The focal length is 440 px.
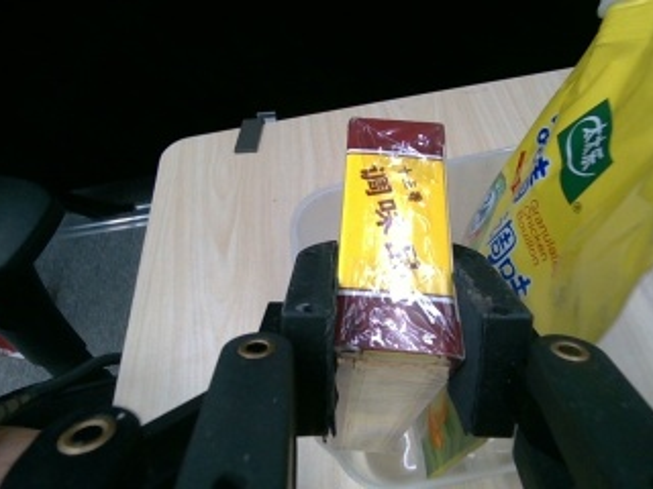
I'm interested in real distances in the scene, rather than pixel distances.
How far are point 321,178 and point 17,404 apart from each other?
0.251 meters

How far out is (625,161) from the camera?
0.114 m

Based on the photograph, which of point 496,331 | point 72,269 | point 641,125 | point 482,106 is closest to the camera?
point 496,331

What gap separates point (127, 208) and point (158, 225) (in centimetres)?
101.8

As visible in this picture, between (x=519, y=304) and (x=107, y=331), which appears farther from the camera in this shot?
(x=107, y=331)

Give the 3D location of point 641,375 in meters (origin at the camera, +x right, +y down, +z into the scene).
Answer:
(0.179, 0.075, 0.243)

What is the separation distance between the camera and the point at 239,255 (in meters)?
0.340

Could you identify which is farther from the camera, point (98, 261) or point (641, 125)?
point (98, 261)

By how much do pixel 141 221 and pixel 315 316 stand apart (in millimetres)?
1324

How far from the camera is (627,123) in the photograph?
118 mm

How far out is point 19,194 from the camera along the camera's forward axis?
33.9 centimetres

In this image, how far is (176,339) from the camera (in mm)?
307

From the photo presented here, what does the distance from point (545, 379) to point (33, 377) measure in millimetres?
1289

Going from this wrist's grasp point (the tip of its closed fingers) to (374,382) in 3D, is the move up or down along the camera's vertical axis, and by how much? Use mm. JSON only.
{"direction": "down", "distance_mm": 20}

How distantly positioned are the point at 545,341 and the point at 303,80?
0.880 metres

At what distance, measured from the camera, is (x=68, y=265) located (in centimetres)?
123.0

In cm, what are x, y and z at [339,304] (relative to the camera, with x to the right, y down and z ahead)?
(0.3, 1.2, 8.6)

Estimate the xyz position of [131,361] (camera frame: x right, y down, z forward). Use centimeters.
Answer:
(-13.1, 7.9, 30.1)

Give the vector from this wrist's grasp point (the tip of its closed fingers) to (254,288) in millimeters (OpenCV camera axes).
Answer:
(-65, 23, 209)

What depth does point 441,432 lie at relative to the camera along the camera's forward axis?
0.189 metres

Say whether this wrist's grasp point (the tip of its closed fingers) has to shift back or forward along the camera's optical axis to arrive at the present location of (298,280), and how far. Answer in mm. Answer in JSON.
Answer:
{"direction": "back", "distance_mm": 25}

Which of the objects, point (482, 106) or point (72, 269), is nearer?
point (482, 106)

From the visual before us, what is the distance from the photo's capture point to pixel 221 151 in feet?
1.352

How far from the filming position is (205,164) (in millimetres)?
407

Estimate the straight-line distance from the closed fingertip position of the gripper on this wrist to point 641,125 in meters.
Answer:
0.080

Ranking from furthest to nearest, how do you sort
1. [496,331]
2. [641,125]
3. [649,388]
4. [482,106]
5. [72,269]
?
1. [72,269]
2. [482,106]
3. [649,388]
4. [641,125]
5. [496,331]
